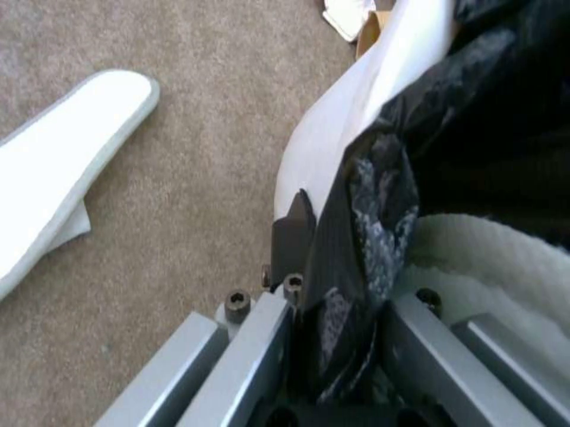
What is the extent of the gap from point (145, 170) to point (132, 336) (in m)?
0.14

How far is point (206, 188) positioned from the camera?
0.34 meters

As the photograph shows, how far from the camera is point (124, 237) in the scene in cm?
29.2

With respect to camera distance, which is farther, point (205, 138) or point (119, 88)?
point (205, 138)

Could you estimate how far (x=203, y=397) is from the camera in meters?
0.09

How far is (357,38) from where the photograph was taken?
1.756 feet

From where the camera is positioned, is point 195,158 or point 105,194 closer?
point 105,194

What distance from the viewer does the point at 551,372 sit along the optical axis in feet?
0.31

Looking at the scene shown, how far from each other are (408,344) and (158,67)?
15.40 inches

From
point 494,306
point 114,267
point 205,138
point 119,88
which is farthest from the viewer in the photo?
point 205,138

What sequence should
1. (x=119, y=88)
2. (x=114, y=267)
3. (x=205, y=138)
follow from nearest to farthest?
(x=114, y=267), (x=119, y=88), (x=205, y=138)

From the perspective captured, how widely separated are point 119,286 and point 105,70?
19.0cm

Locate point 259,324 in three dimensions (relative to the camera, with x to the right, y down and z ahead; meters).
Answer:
(-0.010, 0.033, 0.113)

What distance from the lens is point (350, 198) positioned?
4.16 inches

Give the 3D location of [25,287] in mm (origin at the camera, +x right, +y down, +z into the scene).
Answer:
(-226, 50, 251)

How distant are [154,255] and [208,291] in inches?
2.38

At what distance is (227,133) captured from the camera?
0.38 m

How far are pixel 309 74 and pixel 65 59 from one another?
33.1 centimetres

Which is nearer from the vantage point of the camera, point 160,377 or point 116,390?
point 160,377

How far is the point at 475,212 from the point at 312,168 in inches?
3.91

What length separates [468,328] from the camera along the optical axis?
0.363 feet

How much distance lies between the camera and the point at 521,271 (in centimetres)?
11.2

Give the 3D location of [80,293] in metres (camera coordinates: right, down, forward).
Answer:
(-0.186, 0.056, 0.263)
